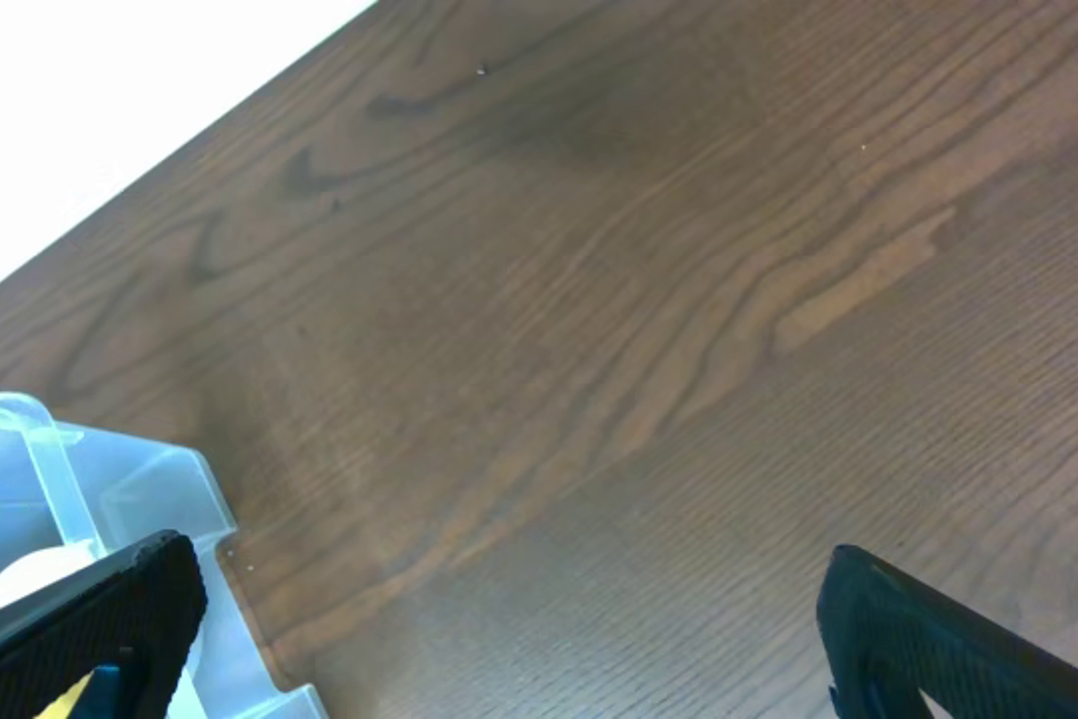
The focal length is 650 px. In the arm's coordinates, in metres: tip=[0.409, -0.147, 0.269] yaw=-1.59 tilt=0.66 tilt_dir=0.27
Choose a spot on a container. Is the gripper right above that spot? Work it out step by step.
Container: at (20, 482)
Where the gripper would land: (610, 515)
Offset right in the image ≈ -0.321 m
Offset up in the image ≈ 0.017 m
Image right, in the arm's axes = (cos(yaw), sin(yaw)) = (cos(-1.59), sin(-1.59)) = (-0.019, -1.000)
Image up, in the arm's axes = (-sin(yaw), cos(yaw)) = (1.000, -0.019)
Move = offset right × image right + offset up × image up = -0.321 × (-0.019, -1.000) + 0.017 × (1.000, -0.019) = (0.023, 0.321) m
New position = tip + move = (0.409, -0.147) + (0.023, 0.321) = (0.432, 0.174) m
Distance to move = √(0.023² + 0.321²) = 0.322 m
Lined up (within 0.02 m)? 0.322 ≥ 0.02, so no
